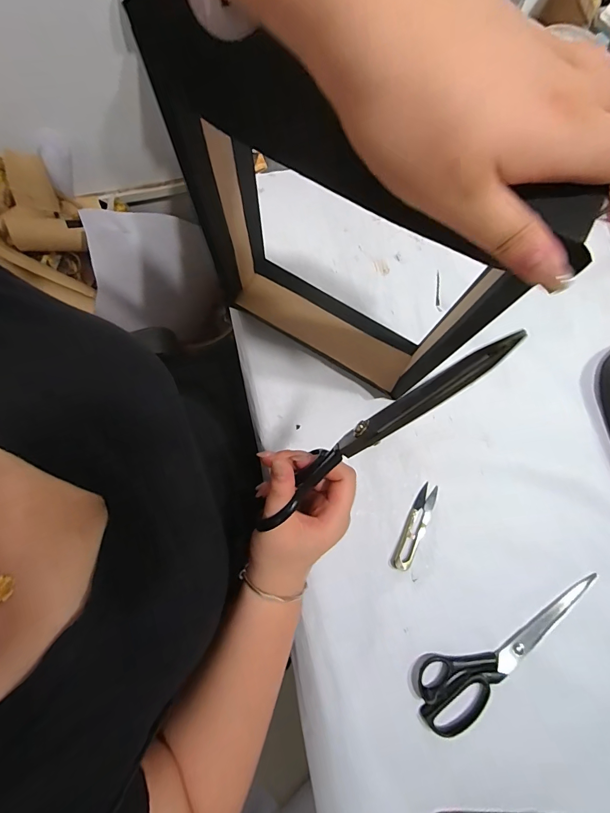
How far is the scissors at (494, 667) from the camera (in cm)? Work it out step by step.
Opposite edges: (591, 573), (450, 738)
True span across the line of sight ≈ 23.5 cm
Apparent span = √((591 − 450)² + (738 − 573)²) = 217 px
Focal length ≈ 370 px
Distance = focal length × true span / apparent span = 370 × 23.5 / 217 = 40.1 cm
